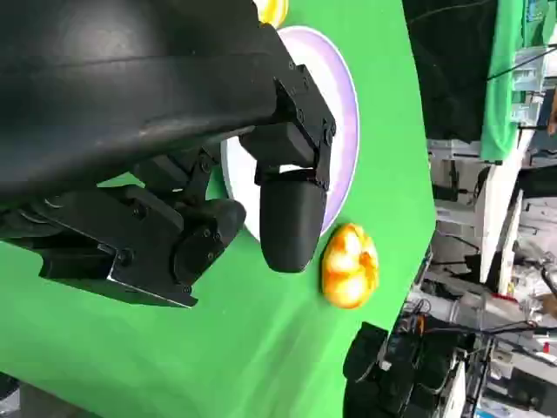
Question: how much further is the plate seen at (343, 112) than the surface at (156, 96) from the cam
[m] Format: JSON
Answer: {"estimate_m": 0.312}

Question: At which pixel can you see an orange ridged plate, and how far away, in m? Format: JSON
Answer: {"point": null, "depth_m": null}

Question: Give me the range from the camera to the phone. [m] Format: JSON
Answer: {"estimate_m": null}

